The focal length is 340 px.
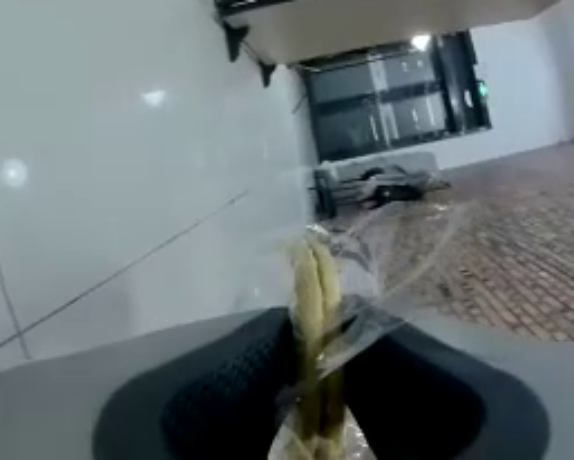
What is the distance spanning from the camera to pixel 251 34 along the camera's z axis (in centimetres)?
124.6

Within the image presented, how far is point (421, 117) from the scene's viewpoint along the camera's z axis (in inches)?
207.17

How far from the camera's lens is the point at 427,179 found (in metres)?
3.414

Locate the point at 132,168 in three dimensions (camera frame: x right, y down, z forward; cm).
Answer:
(-26.4, -9.5, 54.6)

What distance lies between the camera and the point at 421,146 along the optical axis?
5338 mm

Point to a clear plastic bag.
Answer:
(349, 264)

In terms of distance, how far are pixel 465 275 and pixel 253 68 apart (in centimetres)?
165.6

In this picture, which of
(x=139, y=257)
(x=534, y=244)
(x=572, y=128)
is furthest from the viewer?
(x=572, y=128)

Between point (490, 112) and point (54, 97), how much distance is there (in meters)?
6.168

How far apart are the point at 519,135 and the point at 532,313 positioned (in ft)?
16.549

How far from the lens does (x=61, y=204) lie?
1.266 feet

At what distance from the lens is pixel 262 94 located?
1.711 m

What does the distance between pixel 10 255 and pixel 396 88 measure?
587.3 centimetres

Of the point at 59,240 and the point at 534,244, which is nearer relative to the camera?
the point at 59,240

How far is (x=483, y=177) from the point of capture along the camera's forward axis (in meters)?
3.994

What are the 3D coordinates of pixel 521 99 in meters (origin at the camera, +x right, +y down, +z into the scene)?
(4.103, -2.072, 4.743)

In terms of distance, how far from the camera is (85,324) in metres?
0.409

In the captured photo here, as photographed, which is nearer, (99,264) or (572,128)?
(99,264)
